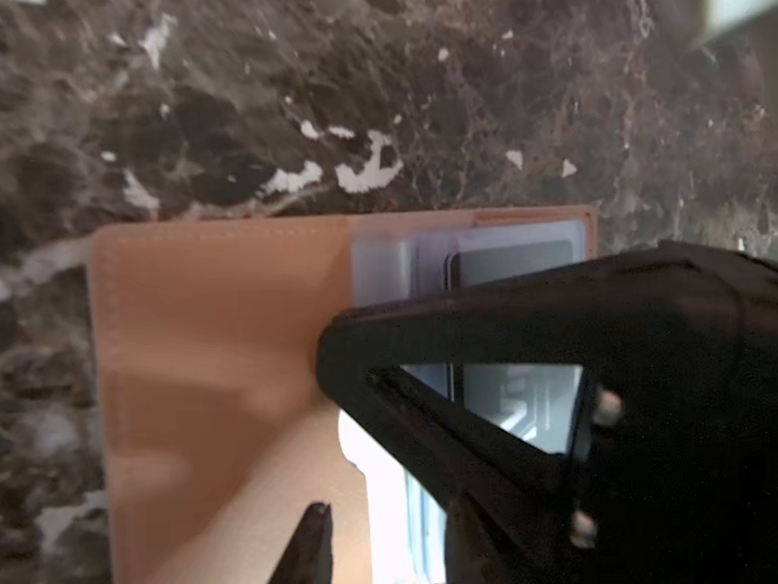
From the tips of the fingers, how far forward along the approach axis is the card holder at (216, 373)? That'd be 2.5 cm.
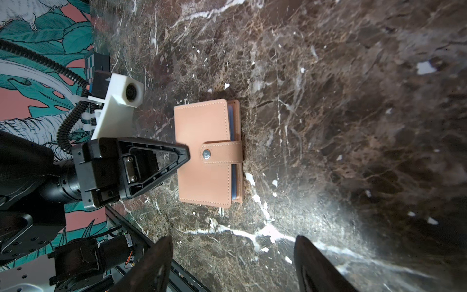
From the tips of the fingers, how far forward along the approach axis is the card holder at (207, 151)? That'd be 9.5 cm.
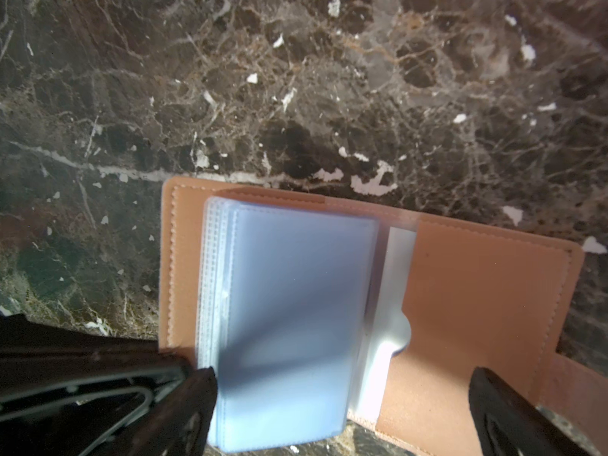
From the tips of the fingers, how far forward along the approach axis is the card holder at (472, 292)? That'd be 2.0 cm.
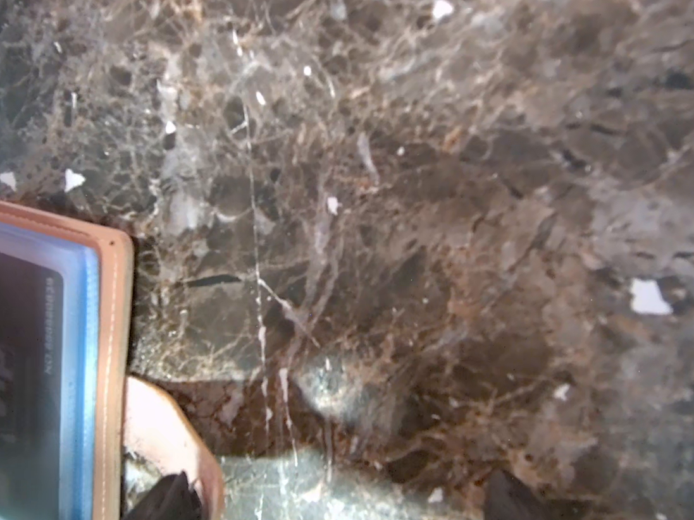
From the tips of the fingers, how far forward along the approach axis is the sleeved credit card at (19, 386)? That'd be 3.1 cm.
